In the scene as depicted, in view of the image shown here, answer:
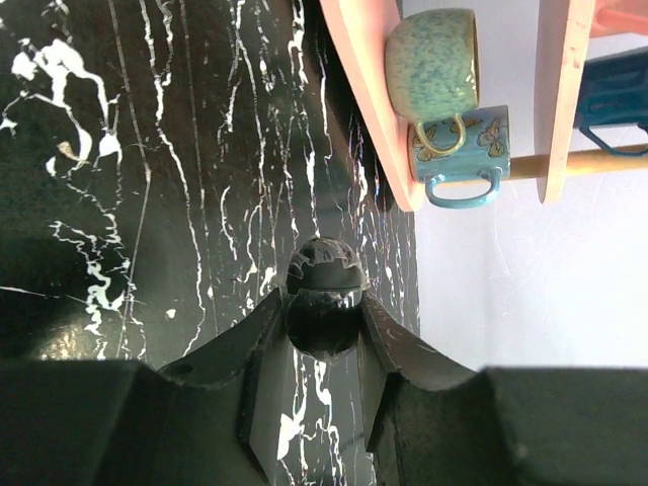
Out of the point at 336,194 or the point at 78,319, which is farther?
the point at 336,194

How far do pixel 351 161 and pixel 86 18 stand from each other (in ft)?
0.90

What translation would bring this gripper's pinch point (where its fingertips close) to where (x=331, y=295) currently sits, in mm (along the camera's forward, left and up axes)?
(-39, -4, 6)

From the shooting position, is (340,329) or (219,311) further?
(219,311)

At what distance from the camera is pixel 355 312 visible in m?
0.12

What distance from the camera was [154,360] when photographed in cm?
16.6

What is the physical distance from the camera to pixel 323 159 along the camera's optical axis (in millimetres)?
330

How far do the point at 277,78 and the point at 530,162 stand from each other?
377 millimetres

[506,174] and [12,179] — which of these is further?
[506,174]

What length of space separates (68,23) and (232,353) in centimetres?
13.2

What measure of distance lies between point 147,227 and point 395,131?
1.102 ft

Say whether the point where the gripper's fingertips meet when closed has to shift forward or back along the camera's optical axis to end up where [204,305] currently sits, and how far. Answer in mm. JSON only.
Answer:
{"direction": "forward", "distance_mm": 45}

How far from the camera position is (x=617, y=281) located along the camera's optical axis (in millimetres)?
622

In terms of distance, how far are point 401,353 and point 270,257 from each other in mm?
175

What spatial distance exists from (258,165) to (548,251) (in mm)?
584

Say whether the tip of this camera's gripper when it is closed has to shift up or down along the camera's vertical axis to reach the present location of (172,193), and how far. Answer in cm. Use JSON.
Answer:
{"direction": "up", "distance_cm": 4.3}

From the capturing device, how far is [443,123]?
16.94 inches

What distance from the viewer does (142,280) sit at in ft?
0.53

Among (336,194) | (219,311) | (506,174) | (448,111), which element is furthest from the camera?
(506,174)

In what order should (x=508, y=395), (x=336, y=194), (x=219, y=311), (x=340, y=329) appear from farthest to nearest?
(x=336, y=194) > (x=219, y=311) > (x=340, y=329) > (x=508, y=395)

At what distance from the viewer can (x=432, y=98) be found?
39.1cm

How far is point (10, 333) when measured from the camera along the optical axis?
11.7 cm

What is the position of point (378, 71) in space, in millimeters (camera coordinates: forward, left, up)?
(382, -51, 171)

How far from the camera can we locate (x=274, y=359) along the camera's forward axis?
9.9 centimetres

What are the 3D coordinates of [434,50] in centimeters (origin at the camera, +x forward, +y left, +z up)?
(36.8, -10.3, 18.5)

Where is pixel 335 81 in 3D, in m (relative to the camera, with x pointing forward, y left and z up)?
(0.357, -0.009, 0.150)

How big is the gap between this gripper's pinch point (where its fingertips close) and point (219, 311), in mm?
78
